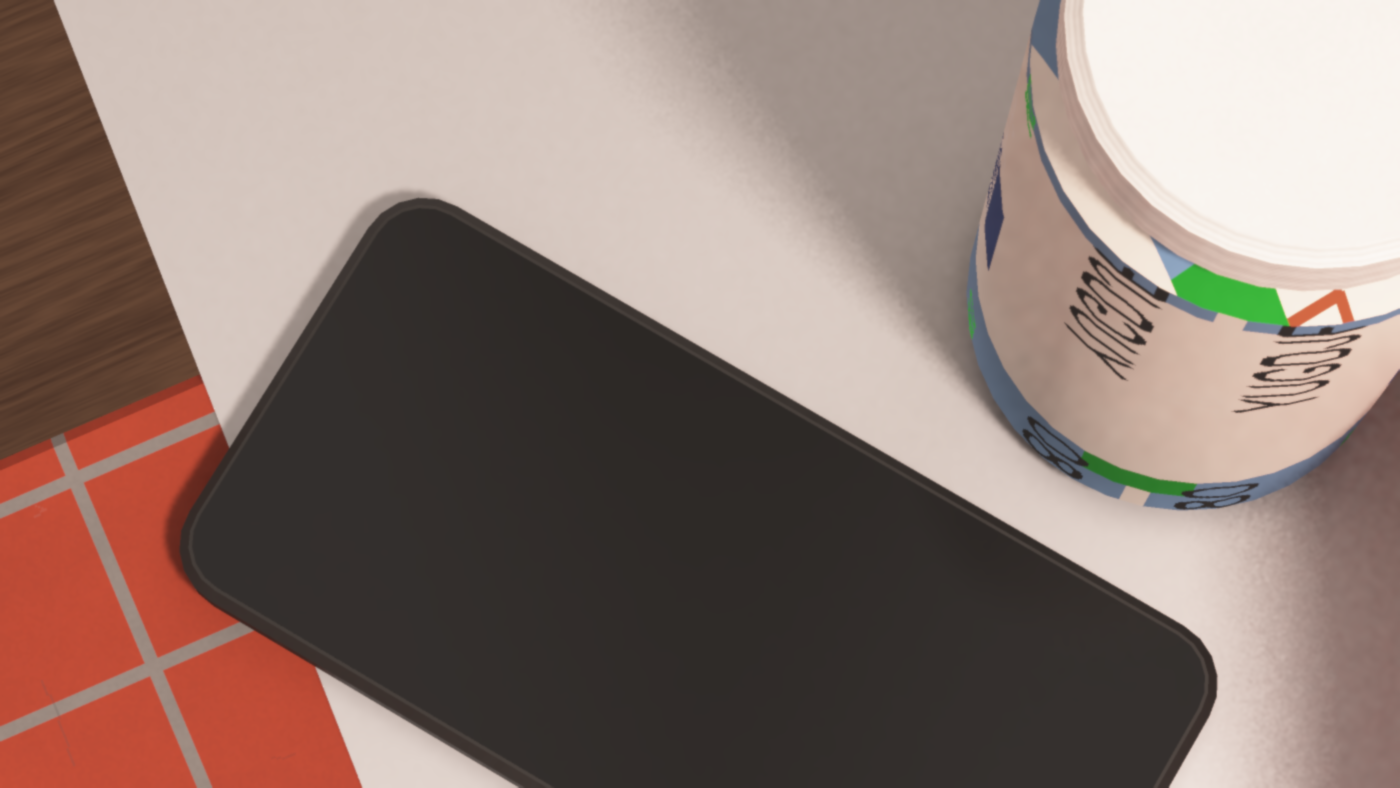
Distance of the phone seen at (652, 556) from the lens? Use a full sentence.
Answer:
Measured from the camera, the phone seen at (652, 556) is 59.5cm away.
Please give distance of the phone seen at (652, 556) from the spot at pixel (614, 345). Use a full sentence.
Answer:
A string stretched from the phone seen at (652, 556) to the spot at pixel (614, 345) would measure 3.2cm.
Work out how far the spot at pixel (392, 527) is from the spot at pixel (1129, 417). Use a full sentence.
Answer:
The distance separating the spot at pixel (392, 527) and the spot at pixel (1129, 417) is roughly 11.2cm.
